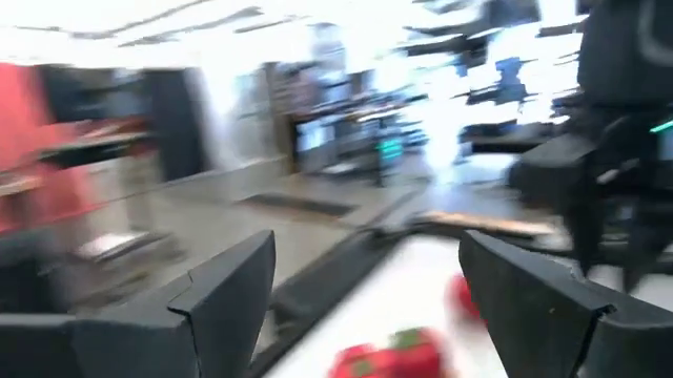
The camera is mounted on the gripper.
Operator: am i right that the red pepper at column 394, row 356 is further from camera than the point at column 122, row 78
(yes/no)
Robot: No.
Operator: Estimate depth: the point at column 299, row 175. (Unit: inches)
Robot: Around 198.6 inches.
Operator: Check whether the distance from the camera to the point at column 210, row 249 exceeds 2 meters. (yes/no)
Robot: Yes.
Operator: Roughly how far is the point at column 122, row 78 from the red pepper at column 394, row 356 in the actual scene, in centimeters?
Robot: Roughly 291.0 centimeters.
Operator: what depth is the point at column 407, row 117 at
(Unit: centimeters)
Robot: Estimated at 463.3 centimeters.
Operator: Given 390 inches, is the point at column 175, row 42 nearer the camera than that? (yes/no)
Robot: Yes.
